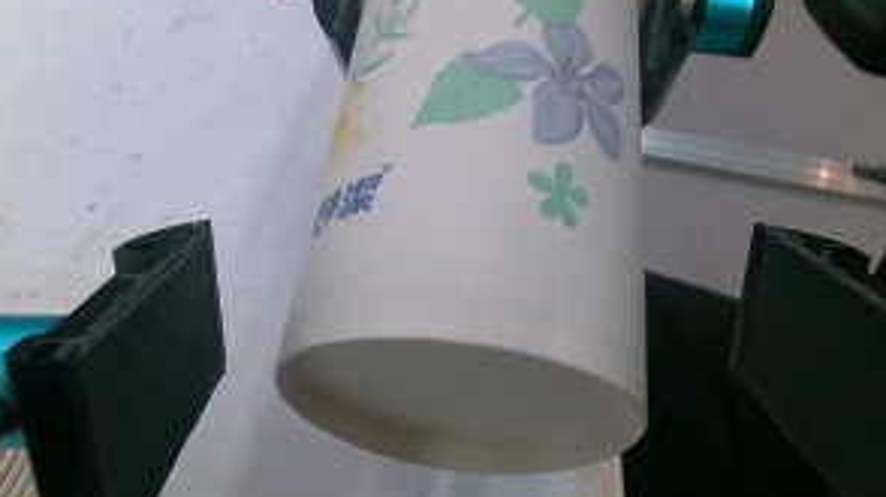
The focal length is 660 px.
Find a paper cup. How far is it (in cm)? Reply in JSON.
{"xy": [459, 362], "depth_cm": 7.8}
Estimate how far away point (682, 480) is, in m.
0.319
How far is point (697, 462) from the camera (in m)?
0.323
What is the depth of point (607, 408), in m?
0.083
